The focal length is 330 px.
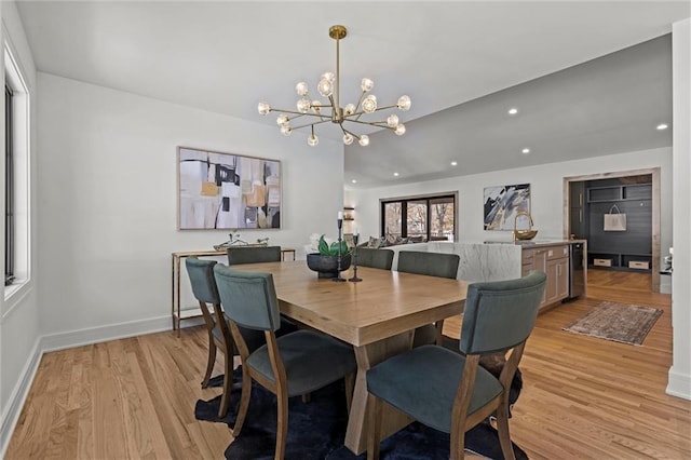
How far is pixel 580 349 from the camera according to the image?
9.72 feet

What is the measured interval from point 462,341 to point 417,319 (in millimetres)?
246

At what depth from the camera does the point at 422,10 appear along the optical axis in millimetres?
2027

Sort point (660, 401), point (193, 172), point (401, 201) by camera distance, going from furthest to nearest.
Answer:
1. point (401, 201)
2. point (193, 172)
3. point (660, 401)

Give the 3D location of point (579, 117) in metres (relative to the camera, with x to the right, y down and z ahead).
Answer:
(3.51, -1.69, 5.02)

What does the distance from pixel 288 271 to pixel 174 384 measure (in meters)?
1.08

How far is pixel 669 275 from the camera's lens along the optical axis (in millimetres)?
5156

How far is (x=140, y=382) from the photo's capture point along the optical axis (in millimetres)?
2316

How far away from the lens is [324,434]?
174cm

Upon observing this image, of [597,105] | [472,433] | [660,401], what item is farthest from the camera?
[597,105]

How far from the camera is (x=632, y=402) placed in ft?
6.77

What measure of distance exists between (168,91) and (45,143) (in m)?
1.11

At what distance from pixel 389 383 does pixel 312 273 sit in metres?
1.18

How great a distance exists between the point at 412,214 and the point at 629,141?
17.0 feet

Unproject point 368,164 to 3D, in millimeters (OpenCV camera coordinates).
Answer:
(587, -1651, 8445)

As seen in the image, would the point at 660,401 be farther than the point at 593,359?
No

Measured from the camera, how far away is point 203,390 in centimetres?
221

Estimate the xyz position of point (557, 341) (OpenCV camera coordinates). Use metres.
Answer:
(2.01, 1.06, 3.16)

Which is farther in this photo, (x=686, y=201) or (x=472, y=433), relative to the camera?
(x=686, y=201)

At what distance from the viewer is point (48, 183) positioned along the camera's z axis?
2895 mm

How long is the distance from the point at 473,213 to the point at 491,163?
1.32m

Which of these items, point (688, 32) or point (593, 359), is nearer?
point (688, 32)

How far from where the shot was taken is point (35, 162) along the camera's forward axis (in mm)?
2777
